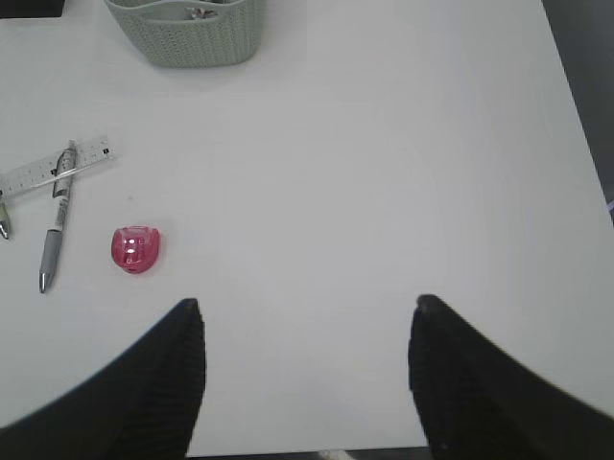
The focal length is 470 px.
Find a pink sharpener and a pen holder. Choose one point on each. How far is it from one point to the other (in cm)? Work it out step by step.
Pink sharpener: pixel (135, 244), depth ≈ 40.6 cm
Pen holder: pixel (176, 33), depth ≈ 44.2 cm
Offset in the image plane ≈ 19.7 cm
Depth offset = 44.2 − 40.6 = 3.6 cm
Distance = √(offset in the image plane² + depth offset²) = √(19.7² + 3.6²) = 20.0 cm
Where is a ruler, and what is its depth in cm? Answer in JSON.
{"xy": [31, 176], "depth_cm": 44.7}
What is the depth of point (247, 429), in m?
0.37
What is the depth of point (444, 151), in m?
0.46
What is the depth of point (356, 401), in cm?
37.5
